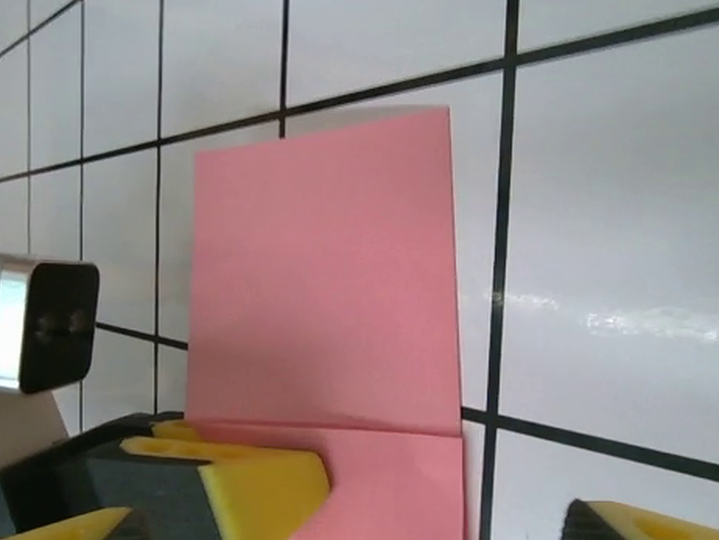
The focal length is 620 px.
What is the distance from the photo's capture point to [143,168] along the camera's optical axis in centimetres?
32.4

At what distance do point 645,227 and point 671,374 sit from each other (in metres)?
0.035

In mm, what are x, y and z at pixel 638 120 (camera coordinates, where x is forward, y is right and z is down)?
(149, 66, -35)

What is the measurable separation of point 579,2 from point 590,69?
1.8cm

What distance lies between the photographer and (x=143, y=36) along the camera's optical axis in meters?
0.324

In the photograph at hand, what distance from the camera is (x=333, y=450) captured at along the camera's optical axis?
0.216 metres

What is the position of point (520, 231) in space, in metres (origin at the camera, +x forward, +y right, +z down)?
(0.170, 0.044, -0.010)

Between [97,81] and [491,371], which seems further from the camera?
[97,81]

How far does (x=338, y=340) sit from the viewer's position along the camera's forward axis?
21.9 centimetres

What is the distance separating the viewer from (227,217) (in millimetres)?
269

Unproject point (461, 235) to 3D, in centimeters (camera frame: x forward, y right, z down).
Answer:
(18.4, 3.0, -1.0)

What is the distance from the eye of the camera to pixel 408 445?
0.634 ft

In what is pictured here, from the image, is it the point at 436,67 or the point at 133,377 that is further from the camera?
the point at 133,377

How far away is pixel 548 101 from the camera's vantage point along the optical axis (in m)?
0.165

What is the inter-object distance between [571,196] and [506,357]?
4.7cm

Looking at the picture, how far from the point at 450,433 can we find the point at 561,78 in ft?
0.342

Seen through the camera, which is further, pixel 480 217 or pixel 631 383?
pixel 480 217

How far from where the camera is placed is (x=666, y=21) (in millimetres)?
146

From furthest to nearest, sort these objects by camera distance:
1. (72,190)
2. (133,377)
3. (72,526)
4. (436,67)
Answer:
(72,190)
(133,377)
(436,67)
(72,526)

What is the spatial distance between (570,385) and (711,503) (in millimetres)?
41

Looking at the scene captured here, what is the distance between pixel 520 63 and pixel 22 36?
1.416ft

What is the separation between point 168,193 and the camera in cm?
30.5

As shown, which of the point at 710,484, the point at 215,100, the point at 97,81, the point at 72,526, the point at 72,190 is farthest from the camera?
the point at 72,190
